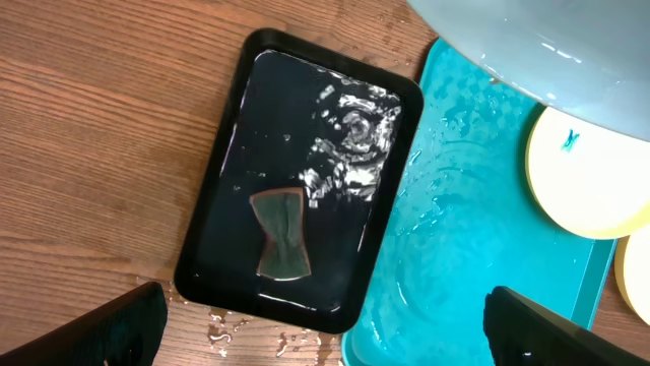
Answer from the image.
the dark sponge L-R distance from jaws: Left 0.04 m.
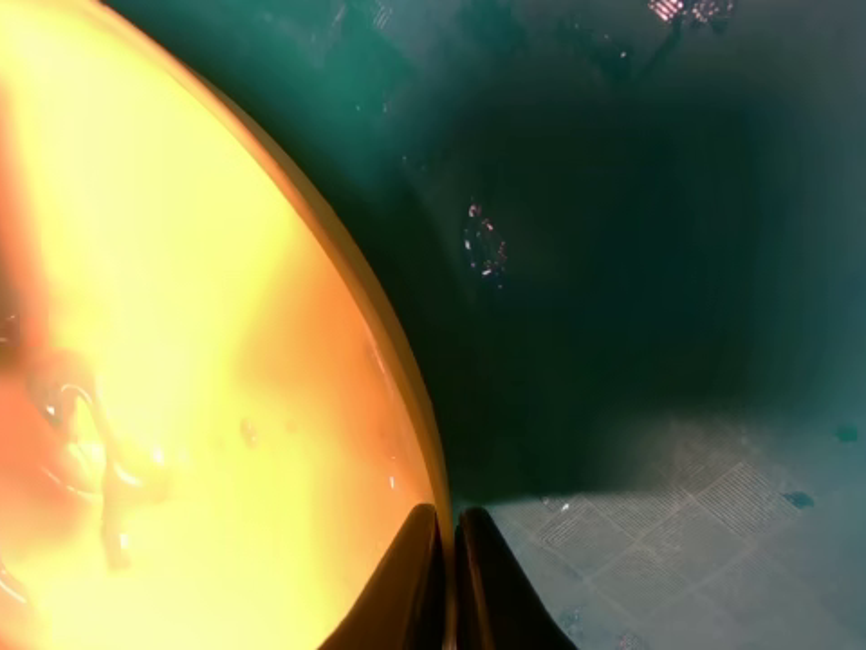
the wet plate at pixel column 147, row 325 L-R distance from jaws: Left 0.06 m.
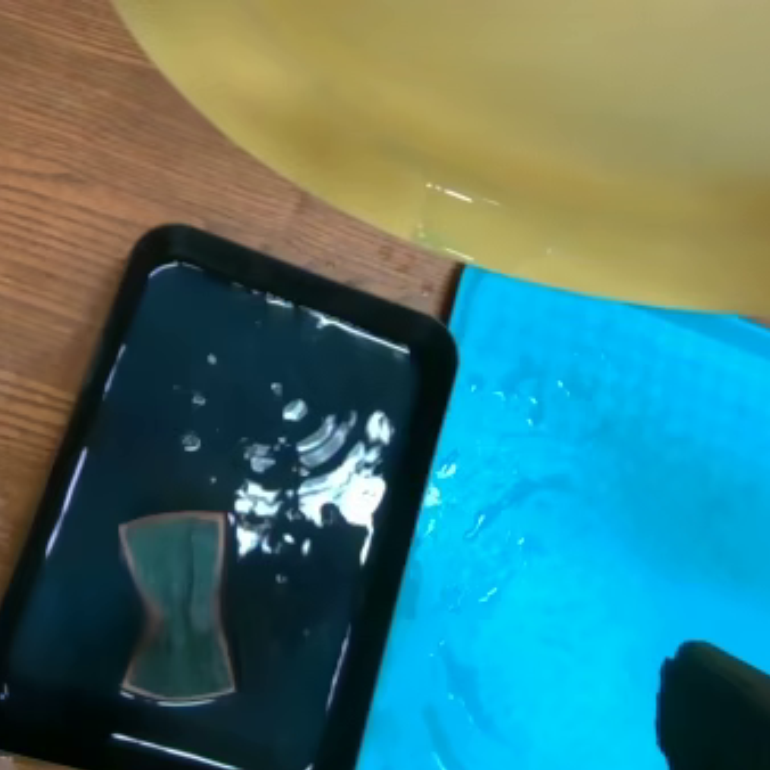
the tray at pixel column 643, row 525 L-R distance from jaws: Right 0.21 m.
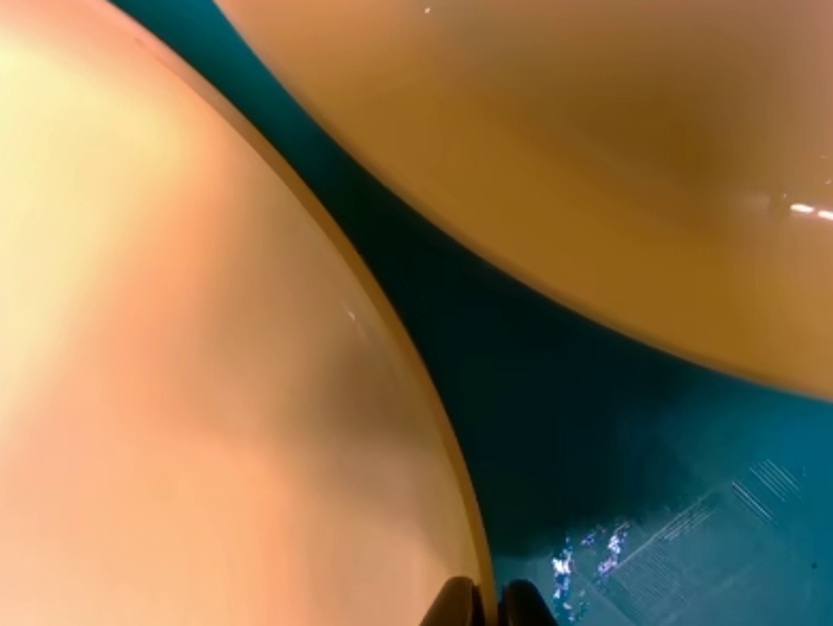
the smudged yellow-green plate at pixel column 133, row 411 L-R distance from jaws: Left 0.05 m.
